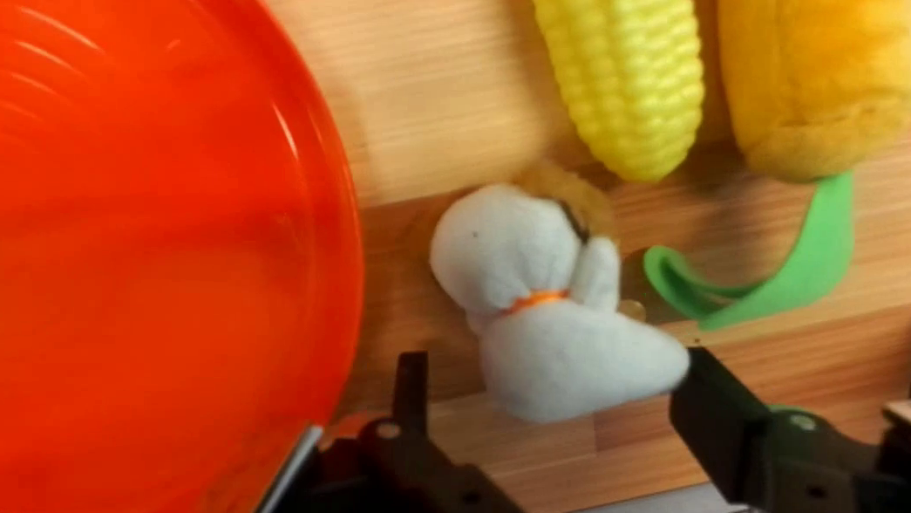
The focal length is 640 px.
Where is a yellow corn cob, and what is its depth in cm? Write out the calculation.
Position in the image: (633, 86)
Edges: (560, 91), (703, 91)
Size in pixels = 703 - 560 = 143 px
Real size ≈ 3.2 cm
Distance = focal length · real size / size in pixels = 640 · 3.2 / 143 = 14.3 cm
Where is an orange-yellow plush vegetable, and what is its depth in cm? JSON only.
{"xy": [816, 78], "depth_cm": 13.6}
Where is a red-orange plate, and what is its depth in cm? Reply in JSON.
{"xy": [111, 261], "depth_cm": 16.6}
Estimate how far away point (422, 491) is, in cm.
9.6
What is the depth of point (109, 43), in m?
0.148
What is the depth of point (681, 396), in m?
0.164
